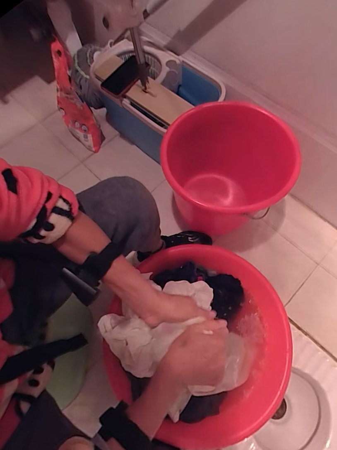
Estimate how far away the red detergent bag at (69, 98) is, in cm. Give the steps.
Endpoints: (50, 44), (96, 153)
True size ~ 44.3 cm
Size in the image = sqrt((96 - 50)**2 + (153 - 44)**2) = 118 px
Focal length ~ 260 px
Distance from the camera = focal length * true size / size in the image = 260 * 44.3 / 118 = 97.6 cm
